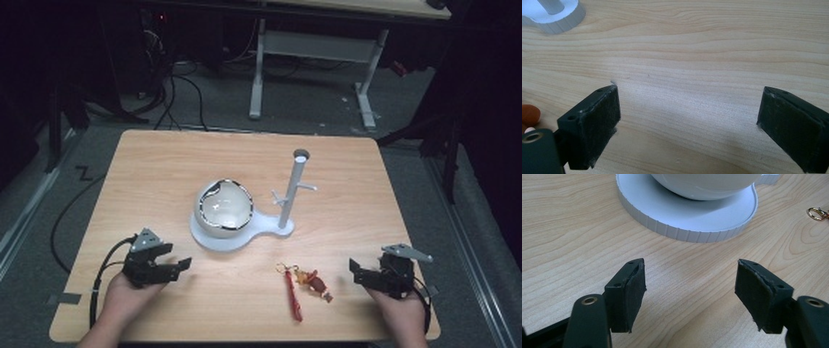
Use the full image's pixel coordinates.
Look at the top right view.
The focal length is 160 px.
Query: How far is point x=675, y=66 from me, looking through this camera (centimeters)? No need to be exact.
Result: Around 15 centimeters.
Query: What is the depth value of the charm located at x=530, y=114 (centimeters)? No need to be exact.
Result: Around 12 centimeters.
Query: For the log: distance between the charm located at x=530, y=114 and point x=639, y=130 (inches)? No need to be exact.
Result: It comes to 3 inches.
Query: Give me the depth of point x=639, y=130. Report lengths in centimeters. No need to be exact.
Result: 12 centimeters.
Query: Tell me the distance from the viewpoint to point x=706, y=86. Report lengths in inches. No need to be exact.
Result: Looks like 5 inches.
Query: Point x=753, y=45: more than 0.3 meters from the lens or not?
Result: no
